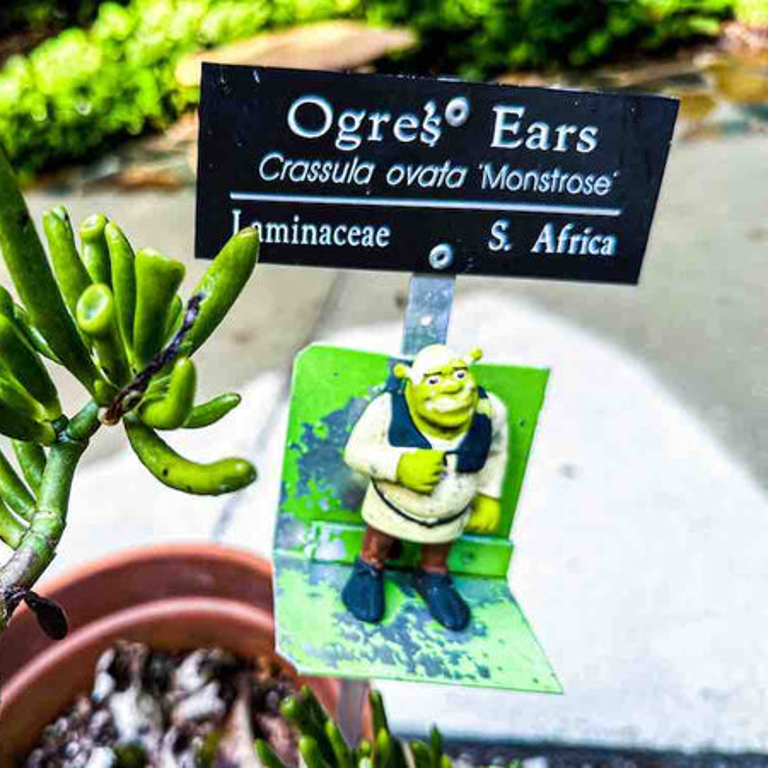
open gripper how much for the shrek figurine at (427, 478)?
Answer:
0.030 m.
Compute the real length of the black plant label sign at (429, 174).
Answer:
0.083 m.
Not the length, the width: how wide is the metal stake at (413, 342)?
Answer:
0.008 m.
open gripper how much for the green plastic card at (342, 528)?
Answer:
0.052 m.
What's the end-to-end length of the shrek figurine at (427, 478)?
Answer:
0.053 m.
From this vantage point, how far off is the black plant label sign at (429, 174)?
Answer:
0.229 m.
